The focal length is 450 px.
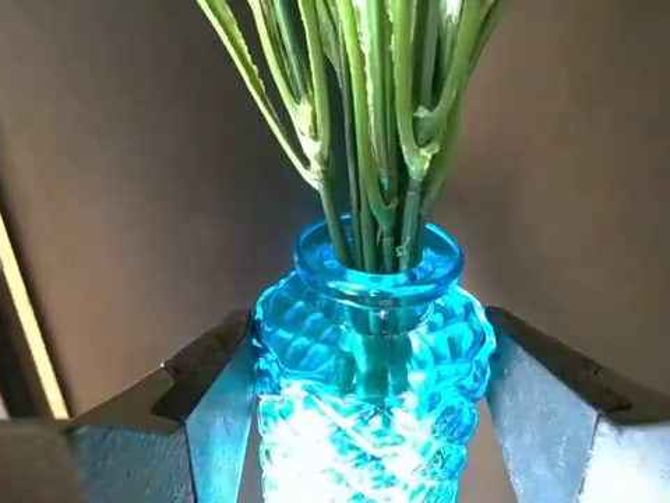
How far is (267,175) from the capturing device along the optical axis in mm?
145

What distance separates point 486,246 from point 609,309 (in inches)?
1.84

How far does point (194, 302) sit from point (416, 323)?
97 millimetres

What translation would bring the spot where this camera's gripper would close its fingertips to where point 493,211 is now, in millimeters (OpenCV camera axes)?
(42, -33, 34)

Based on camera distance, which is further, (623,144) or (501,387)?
(623,144)

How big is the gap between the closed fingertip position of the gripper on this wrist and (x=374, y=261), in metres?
0.026

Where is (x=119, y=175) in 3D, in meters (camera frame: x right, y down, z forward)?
(-0.071, -0.025, 0.148)

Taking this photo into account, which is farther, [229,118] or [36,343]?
[36,343]

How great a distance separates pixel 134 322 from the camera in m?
0.164

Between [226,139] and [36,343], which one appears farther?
[36,343]

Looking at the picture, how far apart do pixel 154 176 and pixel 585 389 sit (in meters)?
0.133

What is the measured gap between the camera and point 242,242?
0.152 m

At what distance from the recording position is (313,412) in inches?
3.36

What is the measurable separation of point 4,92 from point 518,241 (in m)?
0.171

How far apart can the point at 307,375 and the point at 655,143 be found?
12.4cm

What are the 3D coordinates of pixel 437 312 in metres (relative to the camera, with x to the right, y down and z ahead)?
(0.021, 0.012, 0.091)

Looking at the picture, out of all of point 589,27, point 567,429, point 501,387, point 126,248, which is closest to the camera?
point 567,429

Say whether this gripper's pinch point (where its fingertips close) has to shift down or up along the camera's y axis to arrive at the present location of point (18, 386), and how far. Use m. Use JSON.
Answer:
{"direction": "down", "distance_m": 0.032}

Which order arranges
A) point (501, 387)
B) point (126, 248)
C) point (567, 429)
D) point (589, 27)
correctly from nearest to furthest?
point (567, 429), point (501, 387), point (589, 27), point (126, 248)

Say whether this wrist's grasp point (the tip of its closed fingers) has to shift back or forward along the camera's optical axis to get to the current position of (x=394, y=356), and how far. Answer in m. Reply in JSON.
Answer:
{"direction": "back", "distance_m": 0.025}

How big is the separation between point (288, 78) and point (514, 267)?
9.8cm

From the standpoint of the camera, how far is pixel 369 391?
8.3 cm

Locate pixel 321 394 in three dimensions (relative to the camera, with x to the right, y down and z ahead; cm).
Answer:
(-0.3, 2.7, 8.3)

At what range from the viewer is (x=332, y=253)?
9.5cm

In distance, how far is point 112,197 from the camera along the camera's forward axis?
0.493 ft

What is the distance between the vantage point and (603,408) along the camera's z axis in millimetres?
62

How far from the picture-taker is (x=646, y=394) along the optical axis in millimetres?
67
